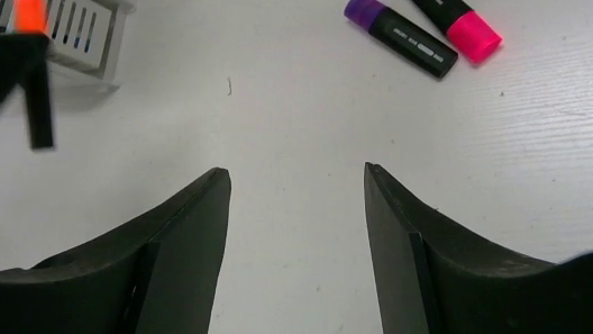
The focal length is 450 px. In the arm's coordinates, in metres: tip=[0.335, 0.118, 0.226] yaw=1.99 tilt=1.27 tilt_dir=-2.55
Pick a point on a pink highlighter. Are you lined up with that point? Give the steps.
Pink highlighter: at (458, 21)
Where the gripper would land if lowered vertically: (447, 227)
Gap right in the image ≈ 0.031 m
Gap up in the image ≈ 0.144 m
Image right, in the arm's axes = (cos(yaw), sin(yaw)) = (cos(1.99), sin(1.99)) = (-0.407, 0.913)
Image up, in the arm's axes = (-sin(yaw), cos(yaw)) = (-0.913, -0.407)
Move = gap right × image right + gap up × image up = 0.031 × (-0.407, 0.913) + 0.144 × (-0.913, -0.407) = (-0.144, -0.030) m
Goal = tip + move = (0.335, 0.118) + (-0.144, -0.030) = (0.191, 0.088) m
Length of the move = √((-0.144)² + (-0.030)²) = 0.147 m
Lined up (within 0.02 m)? 0.147 ≥ 0.02, so no
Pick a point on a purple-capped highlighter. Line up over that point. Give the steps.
Purple-capped highlighter: at (385, 25)
Where the gripper would land if lowered vertically: (447, 227)
Gap right in the image ≈ -0.025 m
Gap up in the image ≈ 0.158 m
Image right, in the arm's axes = (cos(yaw), sin(yaw)) = (cos(1.99), sin(1.99)) = (-0.407, 0.913)
Image up, in the arm's axes = (-sin(yaw), cos(yaw)) = (-0.913, -0.407)
Move = gap right × image right + gap up × image up = -0.025 × (-0.407, 0.913) + 0.158 × (-0.913, -0.407) = (-0.134, -0.087) m
Goal = tip + move = (0.335, 0.118) + (-0.134, -0.087) = (0.201, 0.031) m
Length of the move = √((-0.134)² + (-0.087)²) = 0.160 m
Lined up before the move (within 0.02 m)? 0.160 ≥ 0.02, so no
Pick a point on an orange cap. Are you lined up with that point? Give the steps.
Orange cap: at (29, 5)
Where the gripper would land if lowered vertically: (447, 227)
Gap right in the image ≈ -0.205 m
Gap up in the image ≈ 0.137 m
Image right, in the arm's axes = (cos(yaw), sin(yaw)) = (cos(1.99), sin(1.99)) = (-0.407, 0.913)
Image up, in the arm's axes = (-sin(yaw), cos(yaw)) = (-0.913, -0.407)
Move = gap right × image right + gap up × image up = -0.205 × (-0.407, 0.913) + 0.137 × (-0.913, -0.407) = (-0.042, -0.243) m
Goal = tip + move = (0.335, 0.118) + (-0.042, -0.243) = (0.293, -0.125) m
Length of the move = √((-0.042)² + (-0.243)²) = 0.247 m
Lined up (within 0.02 m)? 0.247 ≥ 0.02, so no
